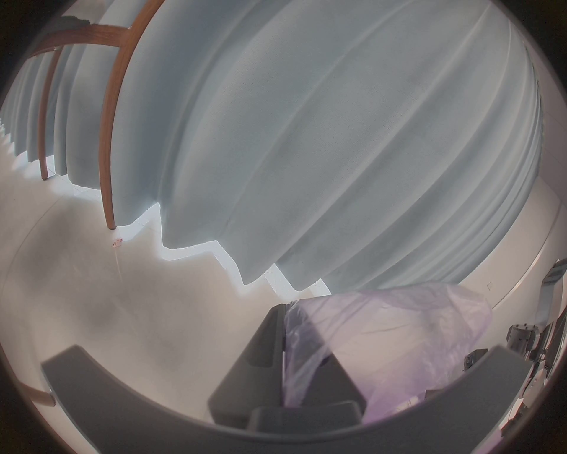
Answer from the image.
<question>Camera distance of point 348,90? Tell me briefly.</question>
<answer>In camera coordinates, point 348,90 has a depth of 175 millimeters.</answer>
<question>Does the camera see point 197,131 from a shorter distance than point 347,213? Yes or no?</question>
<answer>yes</answer>
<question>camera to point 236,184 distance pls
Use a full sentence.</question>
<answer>The distance between the camera and point 236,184 comes out to 297 millimeters.</answer>
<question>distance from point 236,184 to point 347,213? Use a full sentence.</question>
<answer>The segment joining point 236,184 and point 347,213 has a length of 252 millimeters.</answer>
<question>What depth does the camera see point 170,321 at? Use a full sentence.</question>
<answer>Seen from the camera, point 170,321 lies at a depth of 238 millimeters.</answer>
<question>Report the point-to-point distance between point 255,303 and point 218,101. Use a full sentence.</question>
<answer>The direct distance between point 255,303 and point 218,101 works out to 449 millimeters.</answer>
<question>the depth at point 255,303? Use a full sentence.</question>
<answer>The distance between the camera and point 255,303 comes out to 402 millimeters.</answer>
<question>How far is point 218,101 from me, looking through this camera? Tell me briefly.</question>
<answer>Point 218,101 sits 150 millimeters from the camera.</answer>
